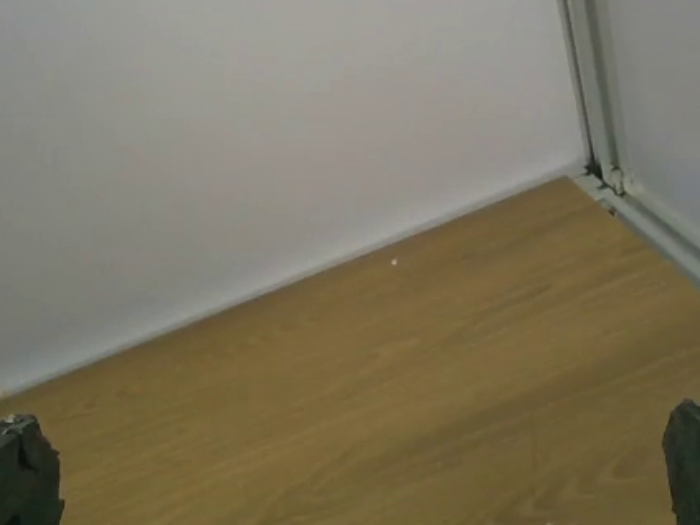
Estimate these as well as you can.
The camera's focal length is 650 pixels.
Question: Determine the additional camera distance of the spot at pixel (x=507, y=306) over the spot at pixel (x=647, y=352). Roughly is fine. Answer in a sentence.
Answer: Subtracting the depth of the spot at pixel (x=647, y=352) from that of the spot at pixel (x=507, y=306) gives 3 in.

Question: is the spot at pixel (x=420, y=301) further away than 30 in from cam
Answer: No.

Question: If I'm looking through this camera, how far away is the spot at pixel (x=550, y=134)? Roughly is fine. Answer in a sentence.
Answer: The depth of the spot at pixel (x=550, y=134) is 23 in.

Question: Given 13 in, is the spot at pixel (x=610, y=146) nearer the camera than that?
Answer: No.

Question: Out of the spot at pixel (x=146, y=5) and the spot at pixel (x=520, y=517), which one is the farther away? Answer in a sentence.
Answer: Of the pair the spot at pixel (x=146, y=5) and the spot at pixel (x=520, y=517), the one farther out is the spot at pixel (x=146, y=5).

